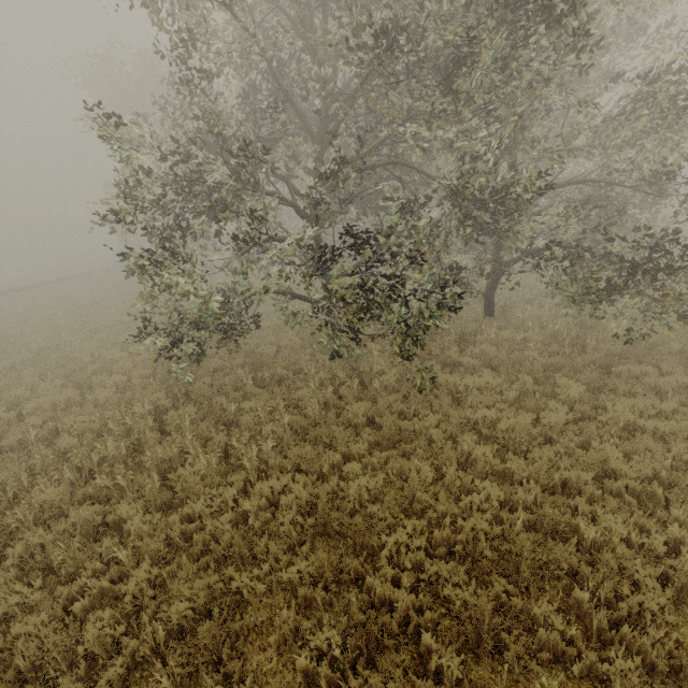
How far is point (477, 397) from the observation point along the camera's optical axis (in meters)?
8.40

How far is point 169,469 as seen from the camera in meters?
7.16

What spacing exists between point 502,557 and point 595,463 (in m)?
2.59

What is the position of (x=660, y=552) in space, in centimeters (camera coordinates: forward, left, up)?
(486, -447, -294)

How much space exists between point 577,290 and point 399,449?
6.23m

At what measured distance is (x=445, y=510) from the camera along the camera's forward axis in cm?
564

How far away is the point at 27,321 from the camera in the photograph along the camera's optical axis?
1959cm

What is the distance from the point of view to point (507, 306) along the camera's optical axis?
14.0 m

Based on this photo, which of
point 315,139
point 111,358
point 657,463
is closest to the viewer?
point 657,463

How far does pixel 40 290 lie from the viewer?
30.7 meters

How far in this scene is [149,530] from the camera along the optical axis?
5660 mm

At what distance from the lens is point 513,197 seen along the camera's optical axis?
23.5 ft

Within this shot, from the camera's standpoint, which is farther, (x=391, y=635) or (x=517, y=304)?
(x=517, y=304)

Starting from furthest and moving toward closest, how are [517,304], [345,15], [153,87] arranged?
1. [153,87]
2. [517,304]
3. [345,15]

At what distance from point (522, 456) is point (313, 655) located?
200 inches

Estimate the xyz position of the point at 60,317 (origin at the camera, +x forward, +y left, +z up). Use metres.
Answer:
(21.20, 17.46, 1.62)

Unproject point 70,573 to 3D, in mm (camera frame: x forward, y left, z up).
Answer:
(5133, 4082, -3425)

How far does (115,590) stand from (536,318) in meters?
14.6

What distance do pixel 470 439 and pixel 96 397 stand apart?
10.5 metres

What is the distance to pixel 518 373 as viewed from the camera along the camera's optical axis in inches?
361

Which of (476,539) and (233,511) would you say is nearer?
(476,539)

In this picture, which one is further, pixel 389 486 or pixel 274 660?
pixel 389 486

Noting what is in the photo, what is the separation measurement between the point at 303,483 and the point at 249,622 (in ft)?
7.19
